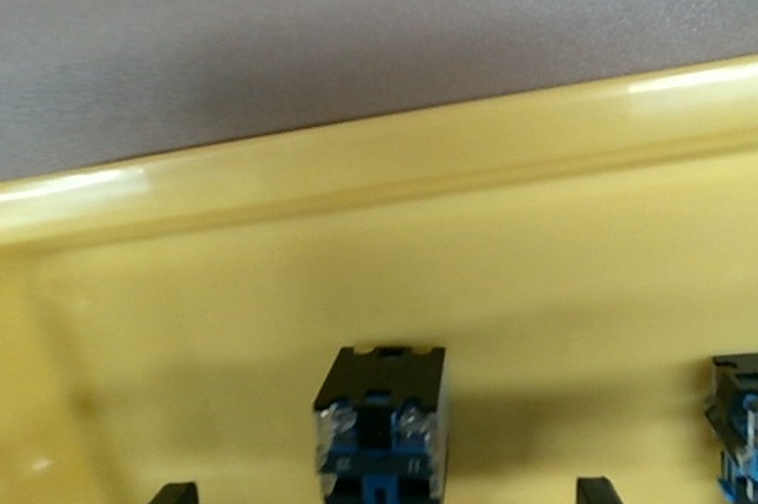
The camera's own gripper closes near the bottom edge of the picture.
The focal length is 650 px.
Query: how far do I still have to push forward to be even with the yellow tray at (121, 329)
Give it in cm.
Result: 2.8 centimeters
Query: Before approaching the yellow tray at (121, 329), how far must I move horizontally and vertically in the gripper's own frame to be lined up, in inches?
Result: 3.1 inches to the left, 1.4 inches up
